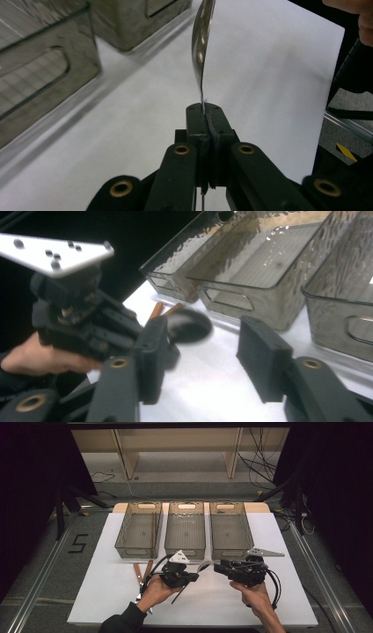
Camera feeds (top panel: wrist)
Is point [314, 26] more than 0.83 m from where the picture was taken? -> no
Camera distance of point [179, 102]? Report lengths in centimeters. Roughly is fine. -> 21 cm
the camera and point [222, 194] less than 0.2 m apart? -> yes
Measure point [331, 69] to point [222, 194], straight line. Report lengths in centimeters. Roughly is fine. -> 26 cm
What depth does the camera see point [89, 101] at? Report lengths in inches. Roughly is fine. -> 7 in
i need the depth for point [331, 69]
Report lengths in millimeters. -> 289 mm
